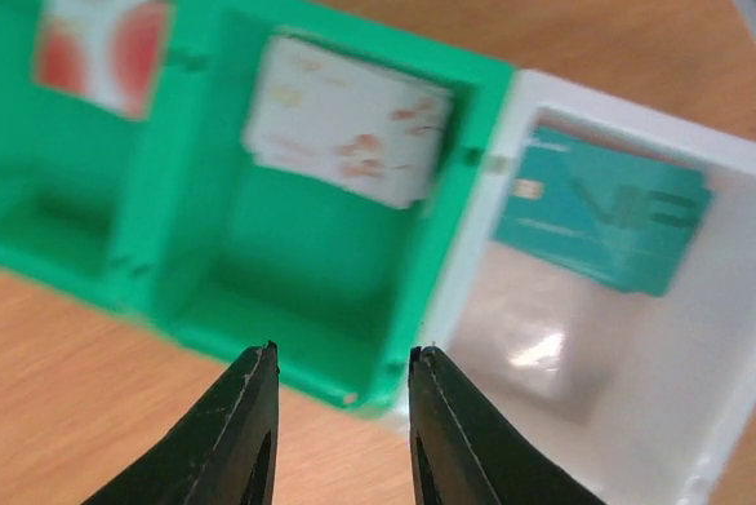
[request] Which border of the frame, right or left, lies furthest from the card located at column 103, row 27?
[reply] Right.
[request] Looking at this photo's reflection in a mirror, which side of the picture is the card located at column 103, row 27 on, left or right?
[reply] Right.
